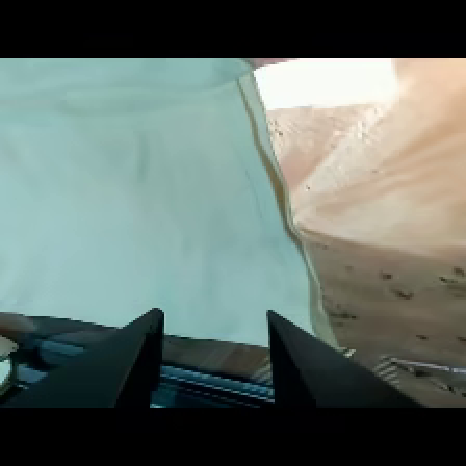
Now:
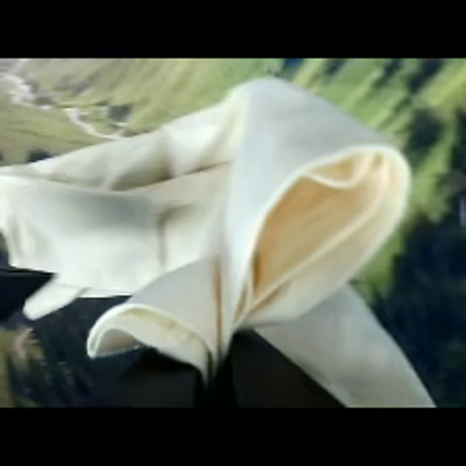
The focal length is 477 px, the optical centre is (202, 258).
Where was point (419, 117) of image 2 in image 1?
out of view
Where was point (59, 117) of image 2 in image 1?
out of view
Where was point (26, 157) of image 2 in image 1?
out of view
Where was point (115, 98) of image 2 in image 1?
out of view
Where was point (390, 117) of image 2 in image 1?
out of view
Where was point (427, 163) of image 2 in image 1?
out of view
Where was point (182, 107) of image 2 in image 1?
out of view
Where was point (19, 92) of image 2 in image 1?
out of view
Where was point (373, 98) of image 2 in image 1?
out of view
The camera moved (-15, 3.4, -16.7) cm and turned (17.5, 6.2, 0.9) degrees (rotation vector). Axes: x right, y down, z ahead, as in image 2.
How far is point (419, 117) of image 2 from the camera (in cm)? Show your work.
Same point in image 1: out of view, so can't triangulate
Estimated depth ≈ 38.4 cm
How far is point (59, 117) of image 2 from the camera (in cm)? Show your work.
Same point in image 1: out of view, so can't triangulate
Estimated depth ≈ 52.7 cm
